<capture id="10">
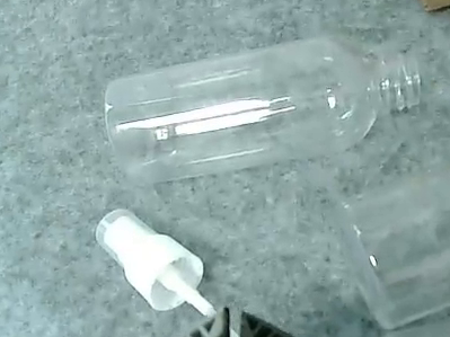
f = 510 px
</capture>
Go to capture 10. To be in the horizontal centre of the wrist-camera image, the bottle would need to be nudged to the left.
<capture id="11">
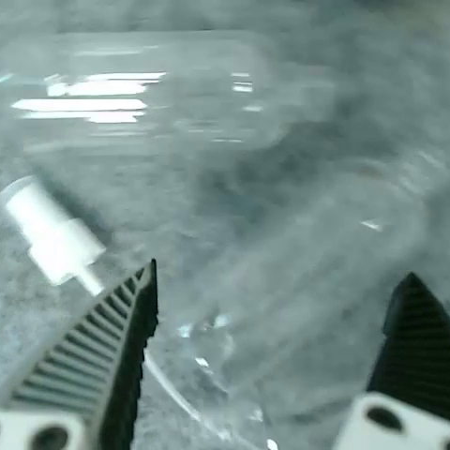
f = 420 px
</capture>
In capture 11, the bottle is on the left.
